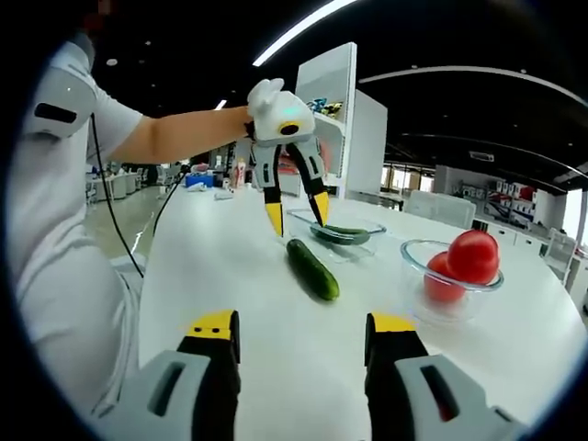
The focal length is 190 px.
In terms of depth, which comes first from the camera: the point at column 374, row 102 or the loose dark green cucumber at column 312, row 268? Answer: The loose dark green cucumber at column 312, row 268 is the nearer one.
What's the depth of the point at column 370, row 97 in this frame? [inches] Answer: 112.3 inches.
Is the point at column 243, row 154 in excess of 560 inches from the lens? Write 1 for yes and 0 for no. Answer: 0
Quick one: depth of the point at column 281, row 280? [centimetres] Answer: It's 26.0 centimetres away.
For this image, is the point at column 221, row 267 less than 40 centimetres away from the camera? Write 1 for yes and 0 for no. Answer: 1
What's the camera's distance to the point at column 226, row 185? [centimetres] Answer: Somewhere near 126.0 centimetres.
